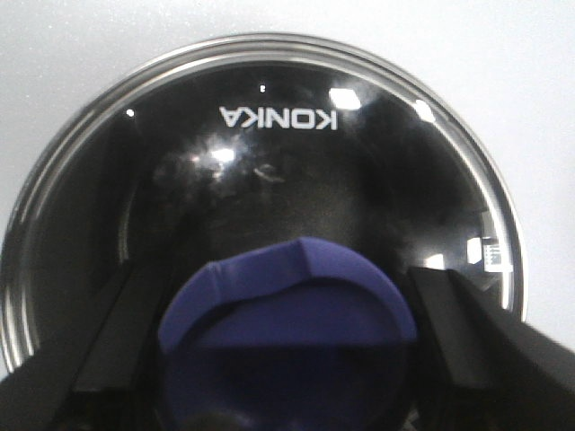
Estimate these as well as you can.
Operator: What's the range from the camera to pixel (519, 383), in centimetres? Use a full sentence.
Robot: From the lens, pixel (519, 383) is about 7.5 cm away.
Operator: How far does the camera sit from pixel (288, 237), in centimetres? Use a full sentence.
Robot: Pixel (288, 237) sits 14.7 cm from the camera.
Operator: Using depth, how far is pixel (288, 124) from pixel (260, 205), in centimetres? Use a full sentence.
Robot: The actual distance between pixel (288, 124) and pixel (260, 205) is close to 2.8 cm.
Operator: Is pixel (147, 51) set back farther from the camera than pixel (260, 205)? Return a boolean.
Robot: true
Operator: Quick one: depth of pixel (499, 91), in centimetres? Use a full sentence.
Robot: In camera coordinates, pixel (499, 91) has a depth of 23.9 cm.
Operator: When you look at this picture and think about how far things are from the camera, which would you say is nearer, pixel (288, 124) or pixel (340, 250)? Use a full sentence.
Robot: Looking at pixel (288, 124) and pixel (340, 250), what sits nearer the lens is pixel (340, 250).
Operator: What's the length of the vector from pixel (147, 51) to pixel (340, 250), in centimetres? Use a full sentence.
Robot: The segment joining pixel (147, 51) and pixel (340, 250) has a length of 17.6 cm.
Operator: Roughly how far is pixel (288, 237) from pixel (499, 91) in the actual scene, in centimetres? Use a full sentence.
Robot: As the crow flies, pixel (288, 237) to pixel (499, 91) is 16.2 cm.
